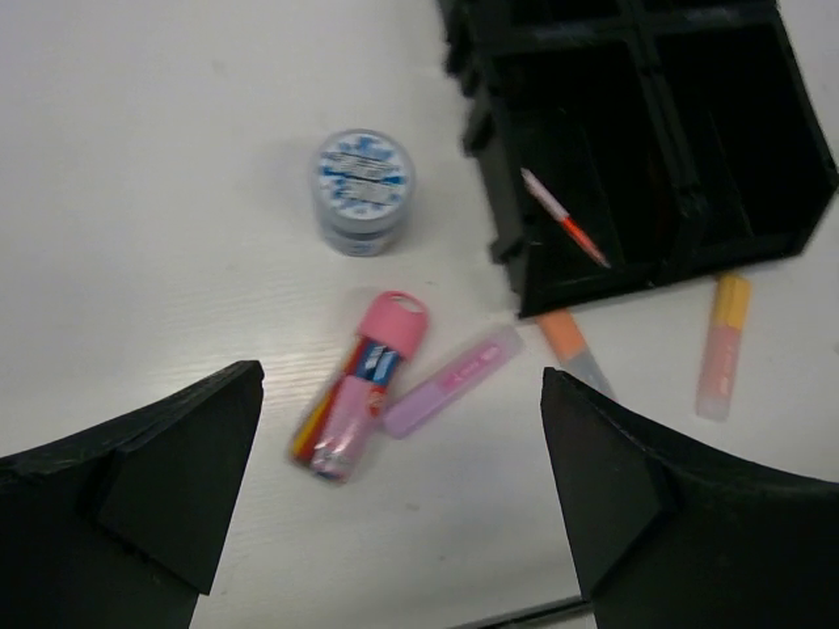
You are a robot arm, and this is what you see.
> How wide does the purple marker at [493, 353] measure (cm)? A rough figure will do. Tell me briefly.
A grasp on the purple marker at [493, 353] requires a jaw opening of about 2cm.
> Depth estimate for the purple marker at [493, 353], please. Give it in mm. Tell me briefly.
The purple marker at [493, 353] sits 368mm from the camera.
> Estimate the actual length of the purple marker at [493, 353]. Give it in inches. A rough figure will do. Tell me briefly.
The estimated length of the purple marker at [493, 353] is 5in.
